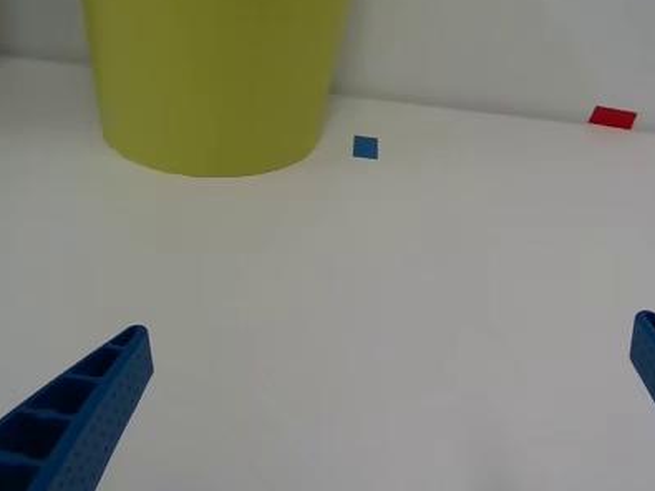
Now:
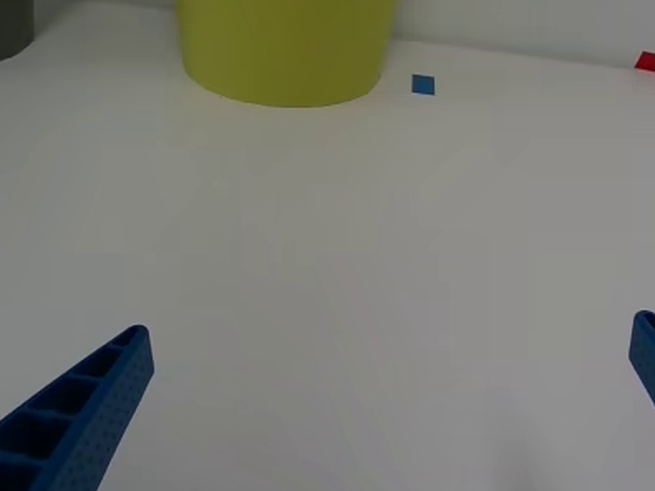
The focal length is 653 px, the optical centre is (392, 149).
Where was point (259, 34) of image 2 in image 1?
[182, 98]
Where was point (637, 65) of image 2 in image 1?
[590, 120]
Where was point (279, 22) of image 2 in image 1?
[203, 86]
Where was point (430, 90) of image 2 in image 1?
[373, 153]
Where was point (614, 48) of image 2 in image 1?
[565, 103]
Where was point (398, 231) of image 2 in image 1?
[330, 322]
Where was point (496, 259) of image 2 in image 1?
[439, 353]
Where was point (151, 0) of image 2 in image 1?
[76, 57]
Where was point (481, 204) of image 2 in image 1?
[424, 285]
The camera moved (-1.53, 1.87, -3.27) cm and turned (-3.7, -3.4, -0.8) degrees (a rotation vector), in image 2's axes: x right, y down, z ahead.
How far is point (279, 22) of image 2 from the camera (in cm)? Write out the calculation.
In image 1: (203, 86)
Lens distortion: small
With the camera's turn undone = (203, 86) rotated by (3.7, 3.4, 0.8) degrees = (244, 42)
Disparity in x = 244 − 279 = -35 px
Pixels from centre = 244 − 392 = -148 px
Depth = (focal length × move right − pixels from centre × move ahead) / disparity = (653 × (-1.53) − (-148) × (-3.27)) / (-35) = (-999.09 − 483.96) / (-35) = -1483.05 / (-35) = 42.4 cm
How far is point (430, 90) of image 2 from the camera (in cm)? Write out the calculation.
In image 1: (373, 153)
Lens distortion: small
With the camera's turn undone = (373, 153) rotated by (3.7, 3.4, 0.8) degrees = (412, 111)
Disparity in y = 111 − 90 = 21 px
Pixels from centre = 111 − 149 = -38 px
Depth = (focal length × move down − pixels from centre × move ahead) / disparity = (653 × 1.87 − (-38) × (-3.27)) / 21 = (1221.11 − 124.26) / 21 = 1096.85 / 21 = 52.2 cm
